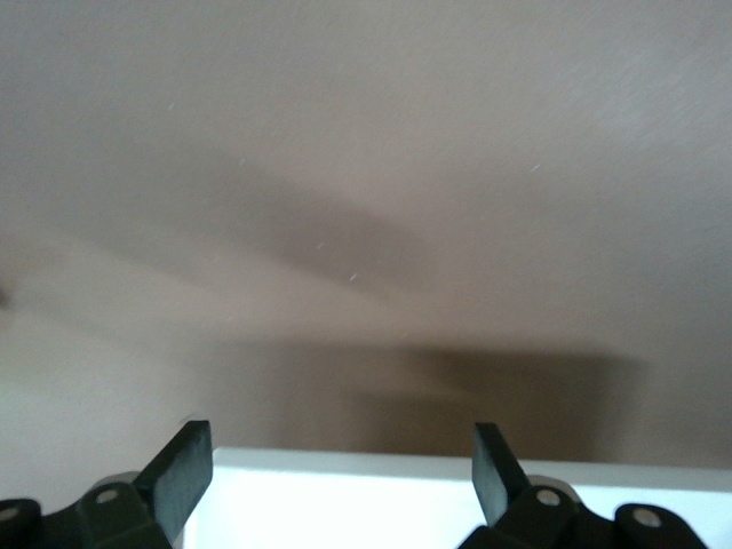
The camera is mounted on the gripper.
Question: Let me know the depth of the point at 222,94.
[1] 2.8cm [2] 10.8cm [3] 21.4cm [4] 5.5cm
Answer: [3]

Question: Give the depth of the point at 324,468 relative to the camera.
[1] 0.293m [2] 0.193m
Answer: [2]

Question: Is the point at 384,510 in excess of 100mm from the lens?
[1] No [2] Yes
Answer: [2]

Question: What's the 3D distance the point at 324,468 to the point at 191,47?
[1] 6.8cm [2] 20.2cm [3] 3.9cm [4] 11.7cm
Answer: [2]

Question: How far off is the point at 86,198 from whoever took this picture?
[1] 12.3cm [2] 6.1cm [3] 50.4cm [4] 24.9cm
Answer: [4]

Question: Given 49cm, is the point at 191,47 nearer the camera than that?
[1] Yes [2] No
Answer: [1]

